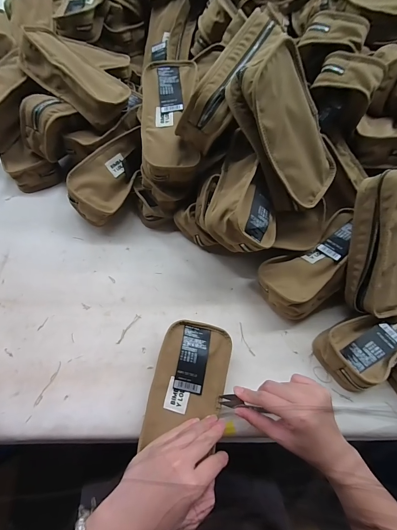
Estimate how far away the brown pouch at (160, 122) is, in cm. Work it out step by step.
Opposite edges: (171, 61), (170, 211)
Physical size ≈ 23.9 cm
Size in pixels = sqrt((171 - 170)^2 + (211 - 61)^2) = 150 px
Focal length ≈ 270 px
Distance from the camera = focal length * physical size / size in pixels = 270 * 23.9 / 150 = 43.0 cm
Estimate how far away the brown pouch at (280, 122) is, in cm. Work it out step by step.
Opposite edges: (257, 52), (310, 209)
Physical size ≈ 21.0 cm
Size in pixels = sqrt((310 - 257)^2 + (209 - 52)^2) = 166 px
Distance from the camera = focal length * physical size / size in pixels = 270 * 21.0 / 166 = 34.2 cm
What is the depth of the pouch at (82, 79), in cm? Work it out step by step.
Opposite edges: (19, 58), (131, 93)
Physical size ≈ 20.1 cm
Size in pixels = sqrt((131 - 19)^2 + (93 - 58)^2) = 117 px
Distance from the camera = focal length * physical size / size in pixels = 270 * 20.1 / 117 = 46.4 cm
